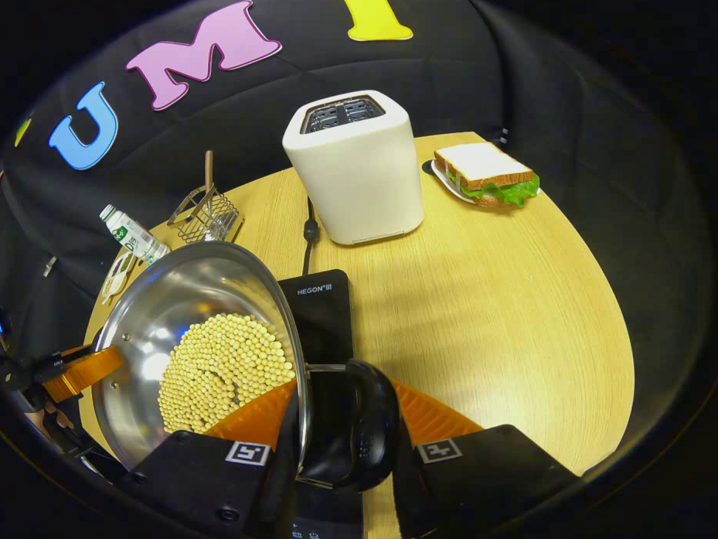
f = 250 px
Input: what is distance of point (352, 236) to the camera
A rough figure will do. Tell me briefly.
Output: Point (352, 236) sits 29 centimeters from the camera.
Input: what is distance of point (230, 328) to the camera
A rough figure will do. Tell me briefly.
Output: Point (230, 328) sits 20 centimeters from the camera.
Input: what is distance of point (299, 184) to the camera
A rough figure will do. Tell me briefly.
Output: Point (299, 184) sits 45 centimeters from the camera.
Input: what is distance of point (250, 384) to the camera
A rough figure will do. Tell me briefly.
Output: Point (250, 384) sits 16 centimeters from the camera.
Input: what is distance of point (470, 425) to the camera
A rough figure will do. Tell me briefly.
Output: Point (470, 425) sits 8 centimeters from the camera.
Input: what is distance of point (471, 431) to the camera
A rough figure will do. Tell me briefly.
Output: Point (471, 431) sits 7 centimeters from the camera.
